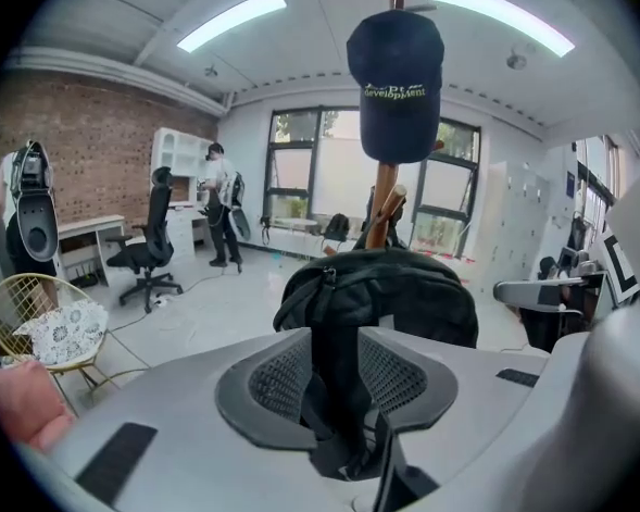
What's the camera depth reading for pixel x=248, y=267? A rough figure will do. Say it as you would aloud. seven feet
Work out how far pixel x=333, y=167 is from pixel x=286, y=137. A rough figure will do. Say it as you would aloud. three feet
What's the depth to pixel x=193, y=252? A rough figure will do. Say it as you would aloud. seven feet
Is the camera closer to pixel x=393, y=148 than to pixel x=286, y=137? yes
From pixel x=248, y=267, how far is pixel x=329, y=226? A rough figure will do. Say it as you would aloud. four feet
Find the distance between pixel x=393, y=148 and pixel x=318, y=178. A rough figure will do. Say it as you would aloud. eight feet
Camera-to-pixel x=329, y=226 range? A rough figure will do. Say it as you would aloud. eight feet
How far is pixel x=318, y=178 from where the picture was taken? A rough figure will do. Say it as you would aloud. eight feet
